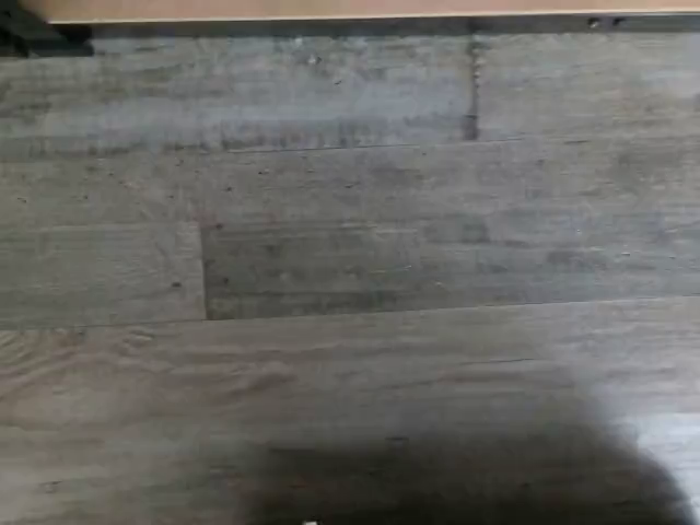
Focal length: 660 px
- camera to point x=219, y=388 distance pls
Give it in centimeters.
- About 57 cm from the camera.
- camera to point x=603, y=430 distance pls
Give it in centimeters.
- About 57 cm from the camera.
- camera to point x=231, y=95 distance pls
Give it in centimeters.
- About 56 cm from the camera.
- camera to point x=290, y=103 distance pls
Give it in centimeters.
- About 56 cm from the camera.
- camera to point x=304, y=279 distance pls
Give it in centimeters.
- About 56 cm from the camera.
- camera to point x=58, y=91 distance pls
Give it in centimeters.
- About 56 cm from the camera.
